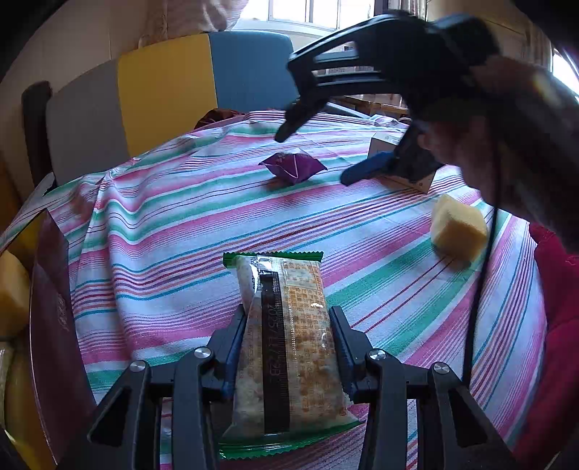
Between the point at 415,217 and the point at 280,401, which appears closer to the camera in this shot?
the point at 280,401

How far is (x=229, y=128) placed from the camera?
316 millimetres

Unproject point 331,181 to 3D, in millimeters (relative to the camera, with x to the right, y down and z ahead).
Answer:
(51, -82, 245)

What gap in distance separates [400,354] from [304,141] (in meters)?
0.338

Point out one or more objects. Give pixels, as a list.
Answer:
- green-edged clear-wrapped cracker packet (289, 347)

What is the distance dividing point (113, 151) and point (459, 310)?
0.999 metres

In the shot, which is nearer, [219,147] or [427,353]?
[427,353]

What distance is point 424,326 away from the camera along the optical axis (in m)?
0.119

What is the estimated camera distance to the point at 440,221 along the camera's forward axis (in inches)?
6.66

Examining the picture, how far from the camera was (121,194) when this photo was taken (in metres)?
0.215

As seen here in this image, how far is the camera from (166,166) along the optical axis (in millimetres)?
266

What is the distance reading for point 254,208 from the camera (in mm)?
199

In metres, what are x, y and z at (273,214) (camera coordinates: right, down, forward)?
(-0.012, -0.034, 0.194)

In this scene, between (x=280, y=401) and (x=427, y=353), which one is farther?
(x=427, y=353)

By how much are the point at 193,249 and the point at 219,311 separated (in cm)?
6.0

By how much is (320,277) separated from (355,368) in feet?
0.195

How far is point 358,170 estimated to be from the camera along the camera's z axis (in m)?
0.184

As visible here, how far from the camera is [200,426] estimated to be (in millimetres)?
43
